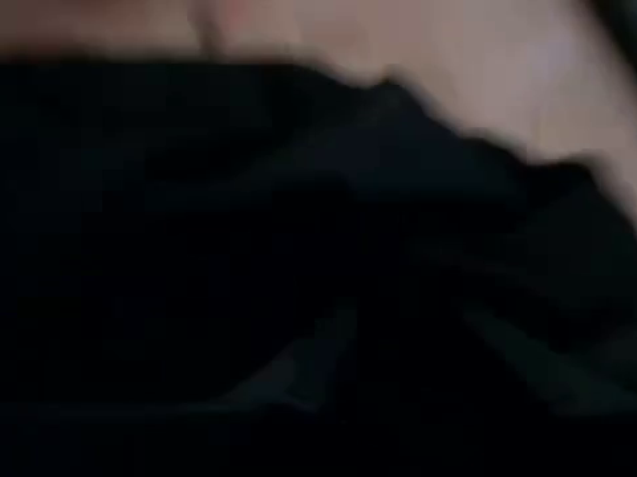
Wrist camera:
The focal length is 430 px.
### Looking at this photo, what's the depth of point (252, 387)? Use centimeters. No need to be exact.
6 centimeters.

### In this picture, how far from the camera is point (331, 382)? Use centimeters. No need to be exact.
6 centimeters.

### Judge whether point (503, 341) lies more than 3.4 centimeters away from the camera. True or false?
True.

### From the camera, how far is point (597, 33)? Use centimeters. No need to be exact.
30 centimeters.

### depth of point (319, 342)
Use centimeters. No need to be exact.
8 centimeters.

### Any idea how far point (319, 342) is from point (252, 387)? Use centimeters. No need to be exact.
2 centimeters.

